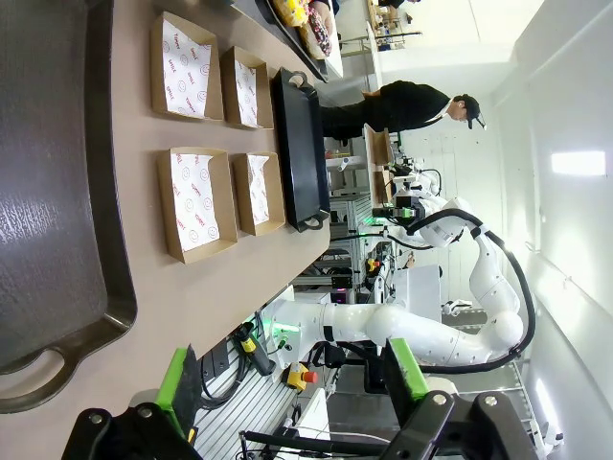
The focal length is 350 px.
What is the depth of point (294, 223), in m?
0.789
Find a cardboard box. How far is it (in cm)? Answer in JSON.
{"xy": [235, 53], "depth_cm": 55.5}
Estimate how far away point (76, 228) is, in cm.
28.9
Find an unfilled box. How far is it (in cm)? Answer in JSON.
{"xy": [196, 172], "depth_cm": 48.0}
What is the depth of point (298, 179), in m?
0.872
